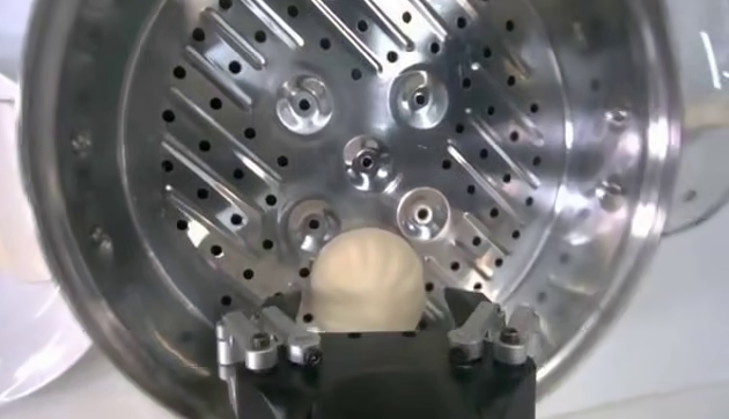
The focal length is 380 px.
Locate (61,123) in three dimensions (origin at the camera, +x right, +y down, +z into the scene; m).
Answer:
(-0.125, -0.035, 0.156)

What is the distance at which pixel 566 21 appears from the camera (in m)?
0.23

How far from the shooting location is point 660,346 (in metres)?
0.52

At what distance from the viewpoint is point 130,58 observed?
19.8cm

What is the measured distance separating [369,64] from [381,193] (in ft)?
0.26

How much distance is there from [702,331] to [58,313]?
2.584 feet

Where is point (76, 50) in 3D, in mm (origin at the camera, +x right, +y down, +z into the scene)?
(-118, -65, 156)

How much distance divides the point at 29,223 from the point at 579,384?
59.7 cm

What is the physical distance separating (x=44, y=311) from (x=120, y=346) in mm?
275

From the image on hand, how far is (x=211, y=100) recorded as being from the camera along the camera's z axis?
0.22m

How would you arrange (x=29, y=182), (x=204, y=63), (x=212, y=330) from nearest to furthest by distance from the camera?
(x=29, y=182)
(x=204, y=63)
(x=212, y=330)

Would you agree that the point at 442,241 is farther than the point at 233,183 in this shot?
Yes

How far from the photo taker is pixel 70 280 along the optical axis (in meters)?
0.16

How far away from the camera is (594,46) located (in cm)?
22.4

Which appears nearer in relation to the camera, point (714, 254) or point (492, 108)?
point (492, 108)

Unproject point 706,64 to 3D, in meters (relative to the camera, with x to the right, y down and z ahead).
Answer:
(0.404, -0.172, 0.450)

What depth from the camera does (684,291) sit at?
0.51 m

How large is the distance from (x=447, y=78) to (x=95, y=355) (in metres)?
0.42

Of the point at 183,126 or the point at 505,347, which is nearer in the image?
the point at 505,347

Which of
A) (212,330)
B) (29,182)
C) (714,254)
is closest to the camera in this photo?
(29,182)

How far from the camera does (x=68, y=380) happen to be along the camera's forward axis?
1.231 ft

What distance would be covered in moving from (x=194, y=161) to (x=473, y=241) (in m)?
0.19

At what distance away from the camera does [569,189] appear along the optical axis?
0.27m
